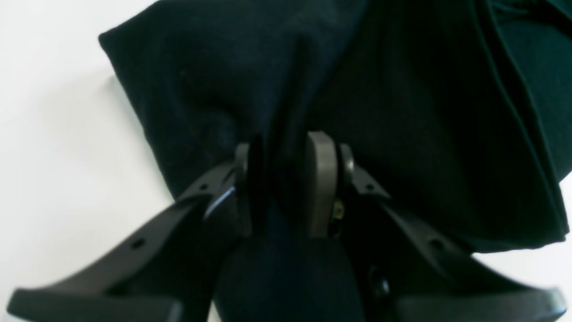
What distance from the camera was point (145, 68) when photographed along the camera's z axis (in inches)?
4.84

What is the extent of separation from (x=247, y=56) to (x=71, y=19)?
142mm

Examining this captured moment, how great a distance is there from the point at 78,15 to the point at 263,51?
144 millimetres

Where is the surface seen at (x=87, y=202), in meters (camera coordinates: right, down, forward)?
(-0.128, 0.024, 0.152)

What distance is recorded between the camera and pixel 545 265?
0.156 meters

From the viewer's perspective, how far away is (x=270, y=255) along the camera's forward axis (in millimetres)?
128

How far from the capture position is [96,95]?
0.158 metres

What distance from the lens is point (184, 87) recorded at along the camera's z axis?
12.4 cm

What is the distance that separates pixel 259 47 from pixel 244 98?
0.087ft

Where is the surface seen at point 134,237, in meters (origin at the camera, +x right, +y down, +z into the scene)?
(-0.039, 0.019, 0.061)

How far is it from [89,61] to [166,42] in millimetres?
84

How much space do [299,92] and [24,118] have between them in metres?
0.180

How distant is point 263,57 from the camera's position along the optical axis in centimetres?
12.3

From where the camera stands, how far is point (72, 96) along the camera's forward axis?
157 mm

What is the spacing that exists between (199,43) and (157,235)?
9.7cm

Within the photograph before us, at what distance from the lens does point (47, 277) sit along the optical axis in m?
0.146

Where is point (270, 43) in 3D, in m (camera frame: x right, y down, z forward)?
(-0.010, -0.061, 0.123)

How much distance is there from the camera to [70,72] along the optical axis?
0.158 metres
